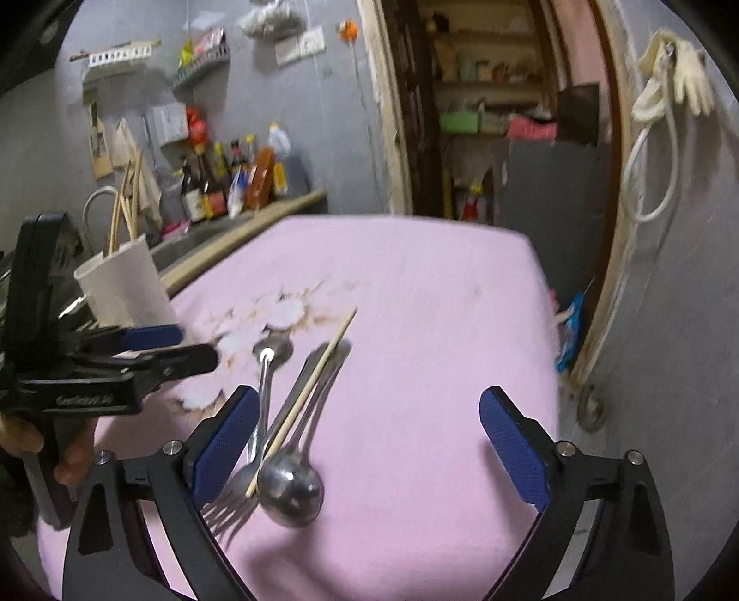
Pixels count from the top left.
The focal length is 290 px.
### What distance is point (470, 432) from the camera at?
(A) 23.7cm
(B) 15.0cm
(C) 9.4cm
(D) 6.0cm
B

### quick q: point (414, 428) under 12cm from the cam?
(A) Yes
(B) No
B

### Point (325, 67) nearer to the lens than point (348, 511)?
(A) No
(B) Yes
A

